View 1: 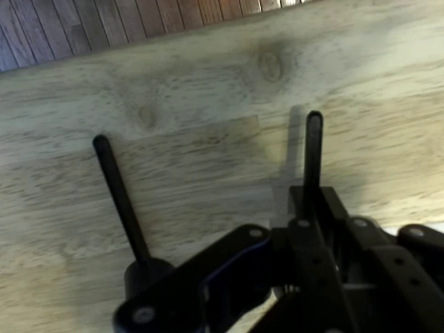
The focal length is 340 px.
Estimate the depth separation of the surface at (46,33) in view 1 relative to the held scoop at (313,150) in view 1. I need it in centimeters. 90 cm.
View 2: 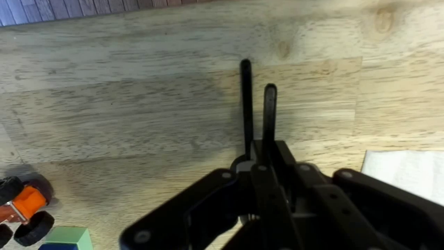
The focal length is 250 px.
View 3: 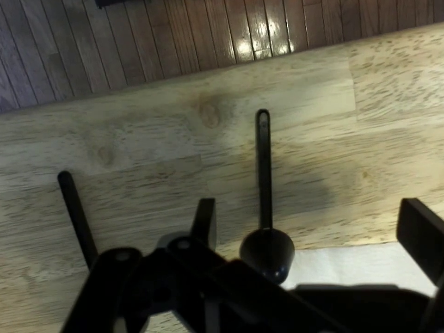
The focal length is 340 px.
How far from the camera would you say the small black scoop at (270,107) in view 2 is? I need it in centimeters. 17 cm.
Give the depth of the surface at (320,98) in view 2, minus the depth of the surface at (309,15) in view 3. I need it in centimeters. -84 cm.
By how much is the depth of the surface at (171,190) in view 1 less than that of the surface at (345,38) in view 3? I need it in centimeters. 85 cm.
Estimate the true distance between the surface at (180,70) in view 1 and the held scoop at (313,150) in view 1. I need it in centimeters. 8 cm.
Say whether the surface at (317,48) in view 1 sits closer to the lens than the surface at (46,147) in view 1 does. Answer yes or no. Yes.
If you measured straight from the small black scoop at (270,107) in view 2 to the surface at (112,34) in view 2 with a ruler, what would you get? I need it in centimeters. 12 cm.
